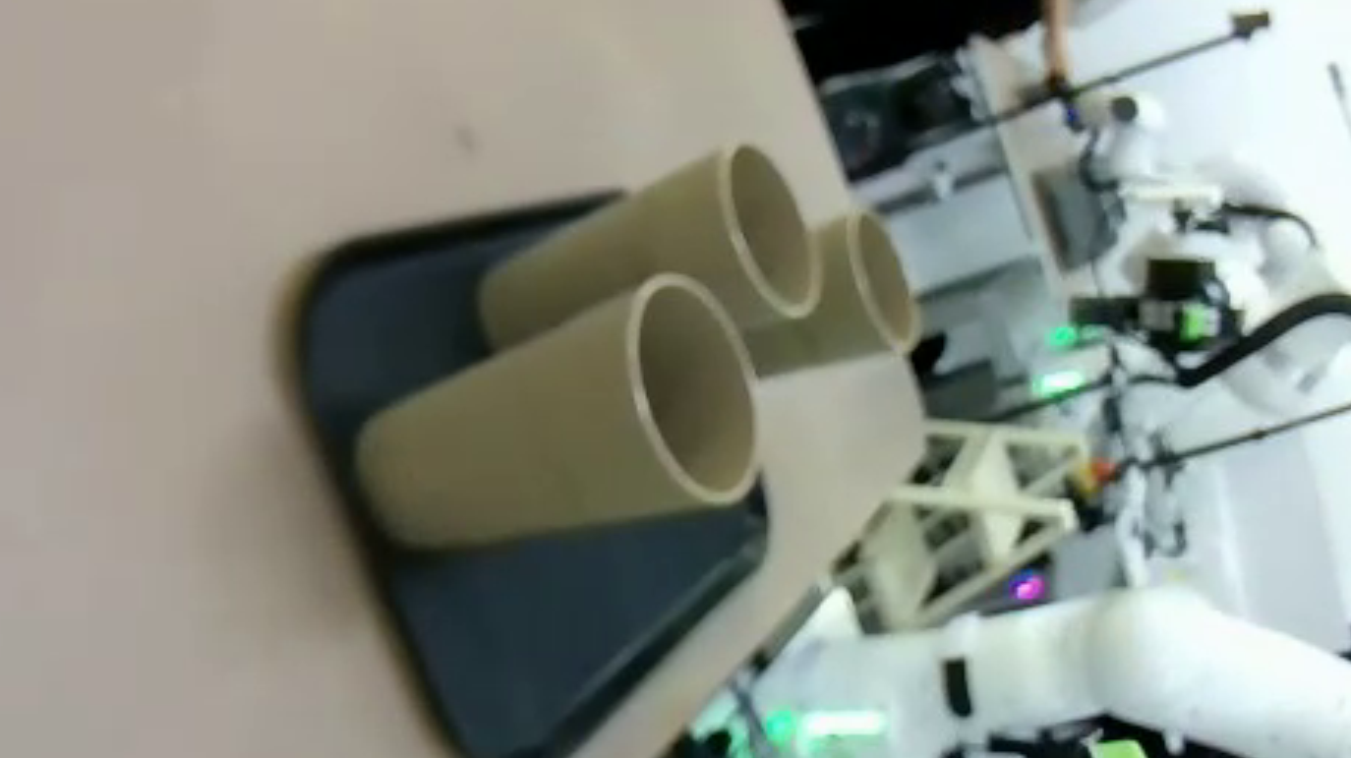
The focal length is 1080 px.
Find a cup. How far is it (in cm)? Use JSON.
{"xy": [615, 417], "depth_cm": 36.7}
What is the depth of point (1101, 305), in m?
0.88
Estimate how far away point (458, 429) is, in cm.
41.1
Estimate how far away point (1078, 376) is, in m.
2.43
